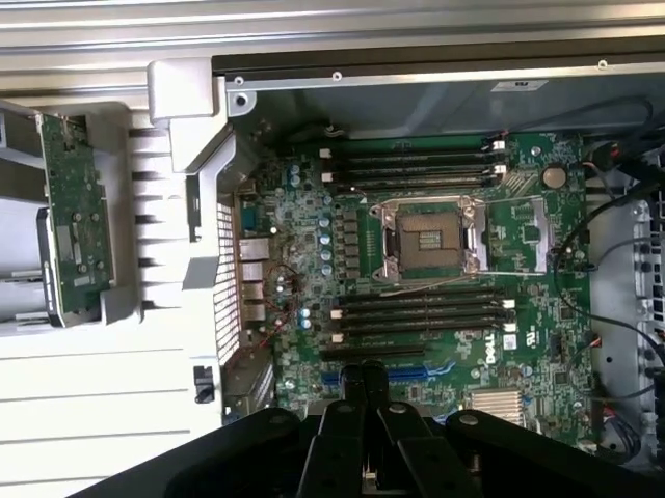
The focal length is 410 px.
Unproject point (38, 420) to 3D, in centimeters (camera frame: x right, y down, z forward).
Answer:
(-27.7, 15.8, 38.2)

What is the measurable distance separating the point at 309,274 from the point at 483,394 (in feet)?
0.613

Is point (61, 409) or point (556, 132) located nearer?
point (556, 132)

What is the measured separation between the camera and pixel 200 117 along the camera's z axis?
8.36 inches

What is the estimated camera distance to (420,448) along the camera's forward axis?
84 millimetres

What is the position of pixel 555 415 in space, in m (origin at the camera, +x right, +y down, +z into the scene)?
(0.201, 0.146, 0.365)

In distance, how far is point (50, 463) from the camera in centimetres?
38.2

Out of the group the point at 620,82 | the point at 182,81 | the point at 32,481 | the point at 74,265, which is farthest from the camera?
the point at 32,481

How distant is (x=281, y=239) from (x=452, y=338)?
0.577 ft

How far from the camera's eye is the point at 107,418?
383 millimetres

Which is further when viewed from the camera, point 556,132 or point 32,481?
point 32,481

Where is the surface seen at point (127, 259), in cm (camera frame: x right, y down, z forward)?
(-18.7, 0.6, 37.1)

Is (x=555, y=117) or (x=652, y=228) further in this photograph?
(x=652, y=228)

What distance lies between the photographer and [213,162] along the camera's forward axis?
225 mm

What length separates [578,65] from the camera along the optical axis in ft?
0.684

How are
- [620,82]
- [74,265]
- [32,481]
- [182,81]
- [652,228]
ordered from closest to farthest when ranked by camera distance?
[182,81]
[620,82]
[74,265]
[652,228]
[32,481]

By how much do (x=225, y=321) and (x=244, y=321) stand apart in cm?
5.0

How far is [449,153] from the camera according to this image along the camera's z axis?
35.6 cm

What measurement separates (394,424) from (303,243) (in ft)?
0.883

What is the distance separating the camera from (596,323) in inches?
14.33

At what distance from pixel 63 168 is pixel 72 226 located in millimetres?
44

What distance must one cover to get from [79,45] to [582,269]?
0.501 m

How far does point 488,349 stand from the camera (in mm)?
363
